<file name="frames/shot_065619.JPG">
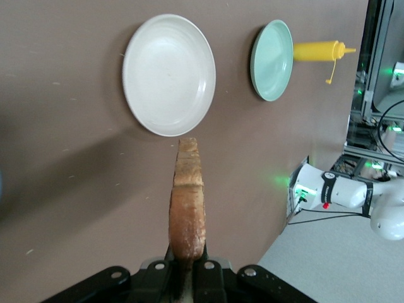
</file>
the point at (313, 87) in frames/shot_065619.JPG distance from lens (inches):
38
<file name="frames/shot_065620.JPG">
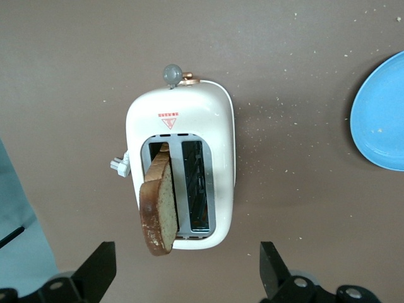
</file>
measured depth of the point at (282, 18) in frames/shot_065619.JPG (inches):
26
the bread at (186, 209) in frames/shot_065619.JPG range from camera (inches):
5
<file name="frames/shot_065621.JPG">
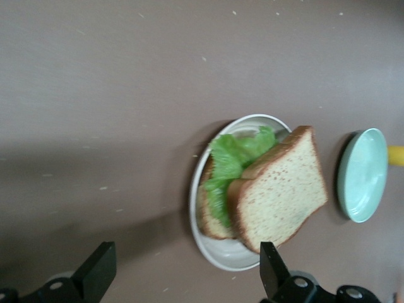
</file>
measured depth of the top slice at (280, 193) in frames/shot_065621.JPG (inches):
11
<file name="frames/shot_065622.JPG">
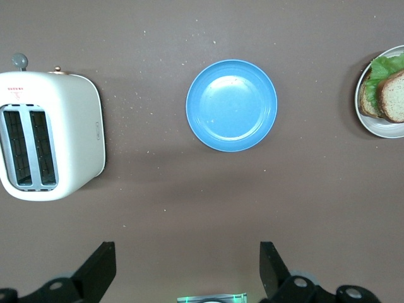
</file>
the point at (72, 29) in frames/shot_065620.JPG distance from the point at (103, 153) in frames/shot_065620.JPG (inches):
9
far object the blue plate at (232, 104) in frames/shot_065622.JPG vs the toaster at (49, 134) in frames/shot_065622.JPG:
blue plate
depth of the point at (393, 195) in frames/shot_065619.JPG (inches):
33
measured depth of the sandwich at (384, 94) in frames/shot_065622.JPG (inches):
20
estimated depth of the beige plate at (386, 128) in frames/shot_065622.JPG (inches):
22
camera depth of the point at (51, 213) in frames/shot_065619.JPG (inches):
14
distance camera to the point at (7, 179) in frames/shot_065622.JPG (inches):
16
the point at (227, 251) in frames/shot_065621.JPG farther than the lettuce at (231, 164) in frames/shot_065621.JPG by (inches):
2
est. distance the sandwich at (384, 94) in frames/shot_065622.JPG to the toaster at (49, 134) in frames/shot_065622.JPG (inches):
25
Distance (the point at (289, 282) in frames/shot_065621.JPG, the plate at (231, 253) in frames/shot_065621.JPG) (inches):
9
